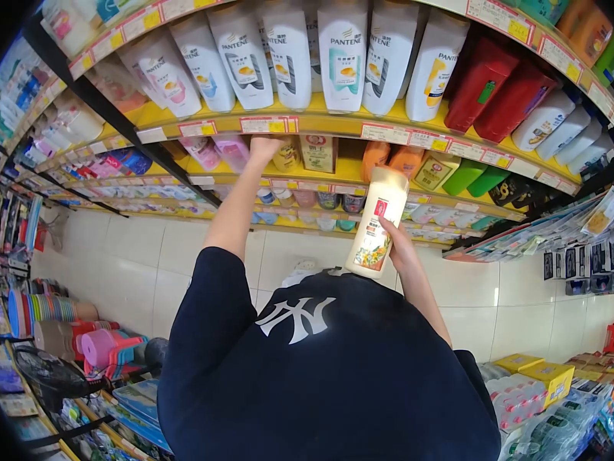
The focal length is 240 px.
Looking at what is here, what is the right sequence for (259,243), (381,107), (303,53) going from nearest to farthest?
(303,53), (381,107), (259,243)

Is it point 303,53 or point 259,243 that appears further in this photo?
point 259,243

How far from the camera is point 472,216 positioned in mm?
698

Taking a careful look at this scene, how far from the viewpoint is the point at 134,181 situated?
749 millimetres

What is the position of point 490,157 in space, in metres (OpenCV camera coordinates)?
(0.360, -0.149, 0.343)

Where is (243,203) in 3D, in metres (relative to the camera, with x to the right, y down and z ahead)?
(-0.105, -0.046, 0.381)

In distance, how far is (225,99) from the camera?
1.197 ft

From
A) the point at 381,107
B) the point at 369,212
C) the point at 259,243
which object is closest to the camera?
the point at 381,107

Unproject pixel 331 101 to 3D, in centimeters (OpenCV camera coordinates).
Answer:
(3.7, -20.8, 33.8)

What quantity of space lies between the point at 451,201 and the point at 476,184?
0.098 metres

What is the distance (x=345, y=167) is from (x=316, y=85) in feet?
1.021

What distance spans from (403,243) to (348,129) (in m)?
0.230

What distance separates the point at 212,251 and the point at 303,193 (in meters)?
0.559

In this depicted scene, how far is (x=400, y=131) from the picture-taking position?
0.363m

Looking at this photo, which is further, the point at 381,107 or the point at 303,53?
the point at 381,107

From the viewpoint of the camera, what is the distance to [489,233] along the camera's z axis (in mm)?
789

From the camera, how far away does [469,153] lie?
35.5 cm

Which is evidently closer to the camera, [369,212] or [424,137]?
[424,137]

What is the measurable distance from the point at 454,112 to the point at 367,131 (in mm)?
165

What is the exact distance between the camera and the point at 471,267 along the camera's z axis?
1.268 m

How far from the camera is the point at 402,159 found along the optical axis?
0.483 metres

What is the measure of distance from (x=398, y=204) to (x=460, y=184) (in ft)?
0.962

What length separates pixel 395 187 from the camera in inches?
16.64
